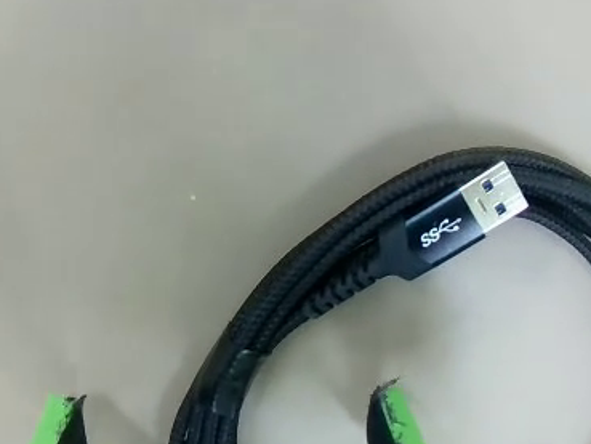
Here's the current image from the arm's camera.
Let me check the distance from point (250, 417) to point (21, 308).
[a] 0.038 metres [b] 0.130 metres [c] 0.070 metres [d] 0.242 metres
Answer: [c] 0.070 metres
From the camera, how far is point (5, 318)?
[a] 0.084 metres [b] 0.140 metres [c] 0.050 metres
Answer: [b] 0.140 metres
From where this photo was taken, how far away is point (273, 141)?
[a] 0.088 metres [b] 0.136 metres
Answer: [b] 0.136 metres
